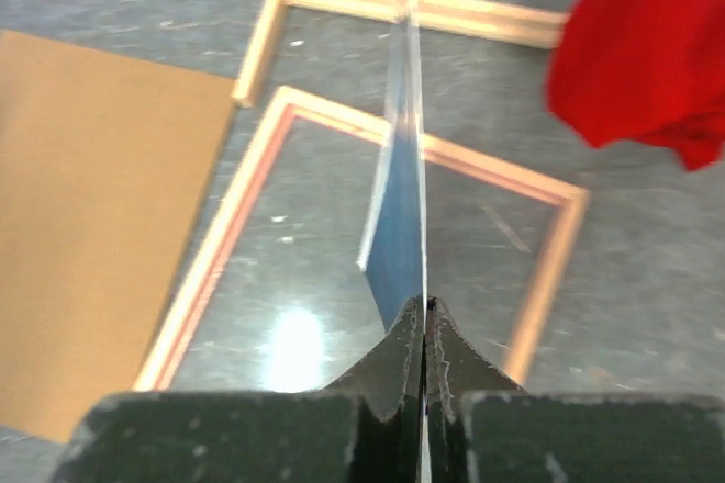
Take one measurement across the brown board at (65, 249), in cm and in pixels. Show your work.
True size ~ 40.8 cm
Opposite edges: (21, 429), (114, 55)
Size in pixels = sqrt((114 - 21)**2 + (429 - 55)**2) = 385 px
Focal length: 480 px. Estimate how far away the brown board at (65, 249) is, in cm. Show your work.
Distance = focal length * true size / size in pixels = 480 * 40.8 / 385 = 50.9 cm
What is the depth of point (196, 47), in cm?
53.4
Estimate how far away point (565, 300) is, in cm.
46.0
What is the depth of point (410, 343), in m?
0.104
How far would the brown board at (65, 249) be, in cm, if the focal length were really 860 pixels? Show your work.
Distance = focal length * true size / size in pixels = 860 * 40.8 / 385 = 91.1 cm
